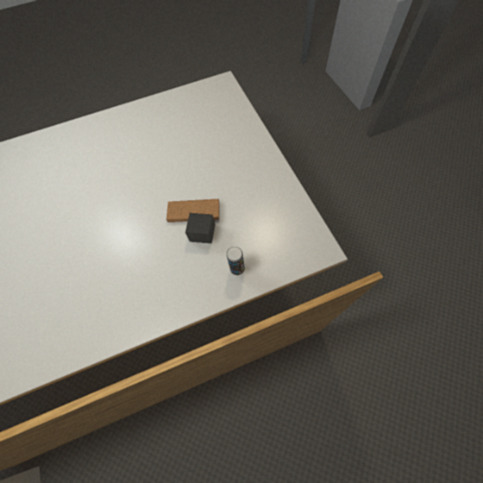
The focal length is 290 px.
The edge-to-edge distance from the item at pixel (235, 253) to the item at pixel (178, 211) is 18.8 centimeters.
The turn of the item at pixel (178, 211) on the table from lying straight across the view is 2°.
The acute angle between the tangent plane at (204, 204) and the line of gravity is 90°.
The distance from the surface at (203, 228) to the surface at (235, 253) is 18.0 centimeters.
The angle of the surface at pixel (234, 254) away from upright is 90°.
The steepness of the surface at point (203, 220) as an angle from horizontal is 0°.
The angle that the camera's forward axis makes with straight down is 26°.
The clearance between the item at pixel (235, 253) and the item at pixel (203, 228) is 11.2 centimeters.
